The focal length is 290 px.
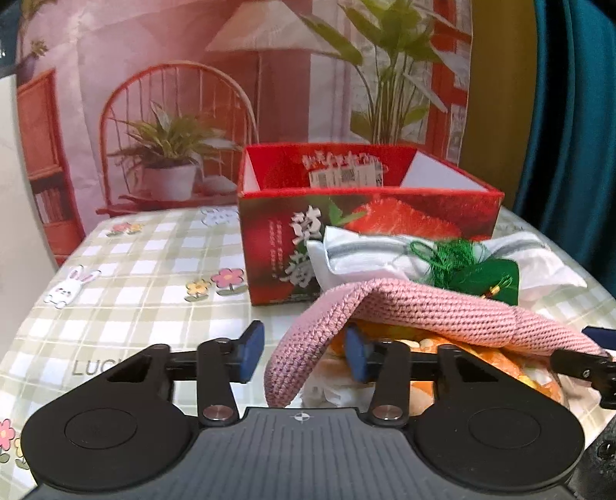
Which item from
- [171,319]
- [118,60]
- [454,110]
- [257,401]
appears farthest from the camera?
[454,110]

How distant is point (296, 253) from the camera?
262 mm

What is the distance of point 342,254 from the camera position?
8.00 inches

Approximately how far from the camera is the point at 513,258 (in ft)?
0.67

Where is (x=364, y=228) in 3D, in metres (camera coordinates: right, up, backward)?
(0.055, 0.030, -0.255)

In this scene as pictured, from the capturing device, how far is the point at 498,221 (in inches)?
18.89

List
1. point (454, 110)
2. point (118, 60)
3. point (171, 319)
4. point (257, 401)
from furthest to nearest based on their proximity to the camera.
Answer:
point (454, 110)
point (118, 60)
point (171, 319)
point (257, 401)

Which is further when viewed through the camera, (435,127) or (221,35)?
(435,127)

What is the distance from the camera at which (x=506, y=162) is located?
61.6 centimetres

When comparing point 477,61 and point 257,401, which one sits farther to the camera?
point 477,61

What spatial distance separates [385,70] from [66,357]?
70.0 cm

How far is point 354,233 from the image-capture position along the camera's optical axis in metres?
0.23

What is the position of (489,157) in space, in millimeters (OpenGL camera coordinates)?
(491, 274, -609)

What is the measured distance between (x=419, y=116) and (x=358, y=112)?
0.14m

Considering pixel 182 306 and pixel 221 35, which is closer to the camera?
pixel 182 306

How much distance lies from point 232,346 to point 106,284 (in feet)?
1.00

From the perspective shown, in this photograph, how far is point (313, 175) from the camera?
43.2 centimetres

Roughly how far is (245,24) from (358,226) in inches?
19.35

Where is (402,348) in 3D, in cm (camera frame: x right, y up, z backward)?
(3.5, -3.1, -9.5)

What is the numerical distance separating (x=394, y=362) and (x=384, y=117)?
58.6 centimetres

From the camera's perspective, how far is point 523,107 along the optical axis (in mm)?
527

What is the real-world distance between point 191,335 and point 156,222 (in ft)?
0.95

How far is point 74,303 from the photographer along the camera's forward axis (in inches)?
10.85
